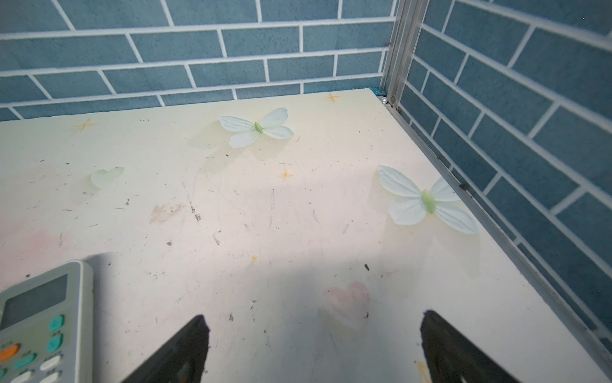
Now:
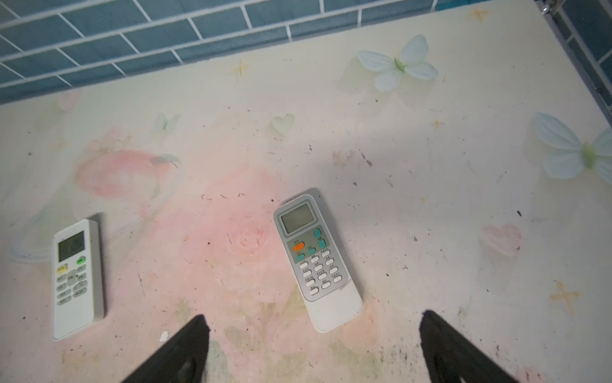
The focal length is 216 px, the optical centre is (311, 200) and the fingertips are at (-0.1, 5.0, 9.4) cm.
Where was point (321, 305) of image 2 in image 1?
out of view
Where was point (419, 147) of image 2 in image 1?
[262, 198]
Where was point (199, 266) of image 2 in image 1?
out of view
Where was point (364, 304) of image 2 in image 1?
out of view
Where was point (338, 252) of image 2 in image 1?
[77, 358]
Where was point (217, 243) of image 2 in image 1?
out of view
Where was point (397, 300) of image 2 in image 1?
out of view
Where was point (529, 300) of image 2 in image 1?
out of view
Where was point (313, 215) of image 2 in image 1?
[67, 293]
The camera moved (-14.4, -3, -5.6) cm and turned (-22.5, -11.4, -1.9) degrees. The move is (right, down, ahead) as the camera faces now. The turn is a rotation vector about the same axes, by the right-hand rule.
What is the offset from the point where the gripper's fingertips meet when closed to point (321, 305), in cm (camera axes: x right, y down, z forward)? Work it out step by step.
Same point in image 1: out of view, so can't triangulate
Depth by eye: about 22.4 cm
Right of the camera: about 1.0 cm
Down from the camera: about 10.2 cm
From the fingertips = (right, down, depth) - fingertips = (1.0, 10.2, 22.4) - (-0.1, 5.0, 9.4) = (1.1, 5.2, 13.0) cm
Would closing now pinch that exact spot? no
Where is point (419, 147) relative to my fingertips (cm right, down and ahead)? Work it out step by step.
Same point in image 1: (262, 198)
Lens distortion: small
With the camera's turn undone = (262, 198) rotated by (22.5, 11.4, 1.9) degrees = (306, 108)
Parallax in x = 306 - 419 = -113 px
Pixels from centre = 306 - 311 = -5 px
Depth = (focal length * move right - pixels from centre * move ahead) / parallax = (216 * (-14.4) - (-5) * (-5.6)) / (-113) = (-3110.4 - 28) / (-113) = -3138.4 / (-113) = 27.8 cm
Right of the camera: about 14.0 cm
Down from the camera: about -6.4 cm
From the fingertips = (right, down, depth) - fingertips = (14.0, -6.4, 27.8) - (-0.1, 5.0, 9.4) = (14.1, -11.4, 18.4) cm
Would closing now pinch that exact spot? no
